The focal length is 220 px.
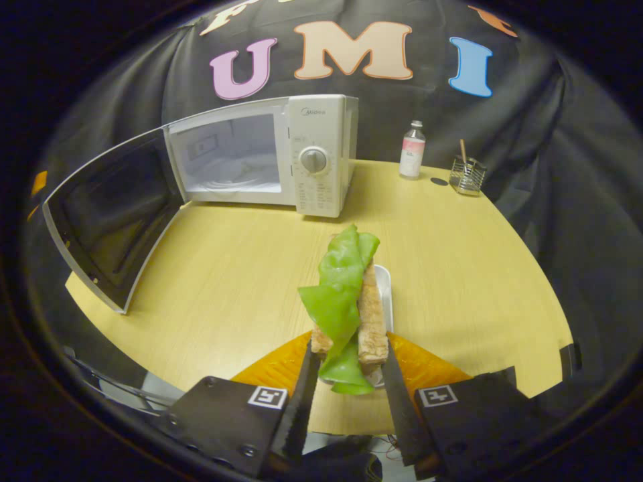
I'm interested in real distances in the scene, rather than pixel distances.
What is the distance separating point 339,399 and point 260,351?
0.365 feet

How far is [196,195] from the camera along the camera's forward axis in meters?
0.452

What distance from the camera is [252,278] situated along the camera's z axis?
1.002ft

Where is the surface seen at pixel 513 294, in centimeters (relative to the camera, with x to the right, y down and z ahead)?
(31.2, 10.2, 23.5)

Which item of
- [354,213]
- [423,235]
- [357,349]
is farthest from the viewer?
[354,213]

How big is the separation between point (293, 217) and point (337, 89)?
1.574 feet

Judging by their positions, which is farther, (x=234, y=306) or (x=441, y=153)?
(x=441, y=153)

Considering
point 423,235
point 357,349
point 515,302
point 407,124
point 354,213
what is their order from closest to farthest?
point 357,349, point 515,302, point 423,235, point 354,213, point 407,124

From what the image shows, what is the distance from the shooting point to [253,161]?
0.440 metres

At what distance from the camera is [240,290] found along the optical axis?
0.287 m

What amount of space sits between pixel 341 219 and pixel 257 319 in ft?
0.838

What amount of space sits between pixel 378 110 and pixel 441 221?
0.430m

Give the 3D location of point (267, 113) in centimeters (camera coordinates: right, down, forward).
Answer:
(-9.8, -23.8, 28.8)

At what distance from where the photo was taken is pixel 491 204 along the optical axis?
0.448m

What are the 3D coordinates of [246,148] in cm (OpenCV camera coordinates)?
(-17.4, -23.3, 41.8)

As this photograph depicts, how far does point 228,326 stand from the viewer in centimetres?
24.3

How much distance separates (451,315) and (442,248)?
146mm

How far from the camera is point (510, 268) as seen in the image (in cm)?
27.8

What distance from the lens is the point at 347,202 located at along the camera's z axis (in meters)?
0.453

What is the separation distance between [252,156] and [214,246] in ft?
0.782

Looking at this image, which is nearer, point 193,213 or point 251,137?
point 251,137

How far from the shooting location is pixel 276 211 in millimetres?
440

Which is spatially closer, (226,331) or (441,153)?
(226,331)
